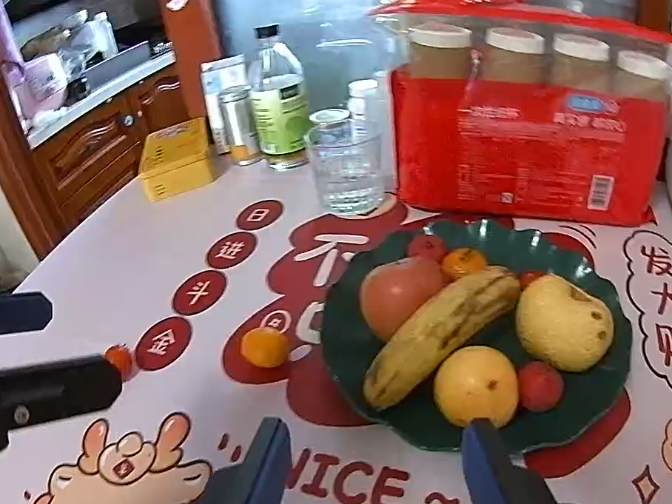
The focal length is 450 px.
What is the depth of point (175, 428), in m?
0.31
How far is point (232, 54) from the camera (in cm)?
60.1
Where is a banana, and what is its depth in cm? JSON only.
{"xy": [474, 300], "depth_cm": 28.8}
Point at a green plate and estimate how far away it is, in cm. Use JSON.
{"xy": [351, 348], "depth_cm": 33.1}
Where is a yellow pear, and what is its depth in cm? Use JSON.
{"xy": [565, 327], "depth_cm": 27.9}
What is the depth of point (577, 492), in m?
0.25
